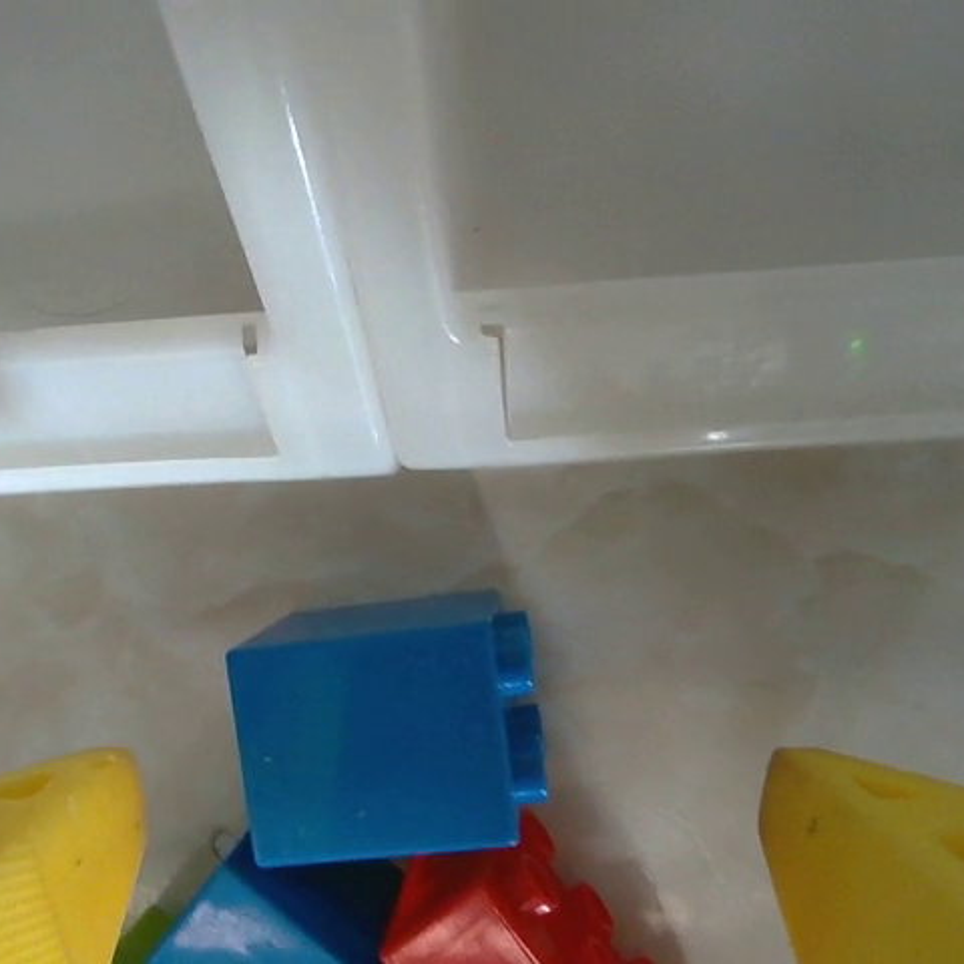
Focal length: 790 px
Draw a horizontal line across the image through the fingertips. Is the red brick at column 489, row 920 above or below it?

Below

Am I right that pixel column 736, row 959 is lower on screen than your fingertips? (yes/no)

Yes

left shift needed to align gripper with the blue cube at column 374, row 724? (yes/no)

Yes

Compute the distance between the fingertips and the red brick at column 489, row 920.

Approx. 0.03 m

